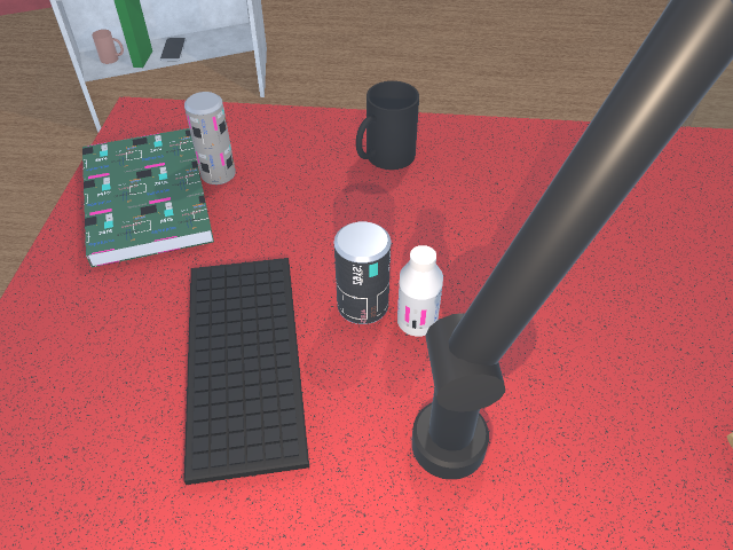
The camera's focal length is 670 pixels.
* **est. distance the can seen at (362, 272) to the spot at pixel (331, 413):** 164 millimetres
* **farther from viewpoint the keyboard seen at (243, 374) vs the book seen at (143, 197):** The book
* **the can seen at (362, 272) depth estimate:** 768 millimetres
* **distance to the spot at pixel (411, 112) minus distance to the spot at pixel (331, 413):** 219 millimetres
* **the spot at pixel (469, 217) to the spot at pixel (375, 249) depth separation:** 212 millimetres
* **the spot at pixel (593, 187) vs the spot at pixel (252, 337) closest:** The spot at pixel (593, 187)
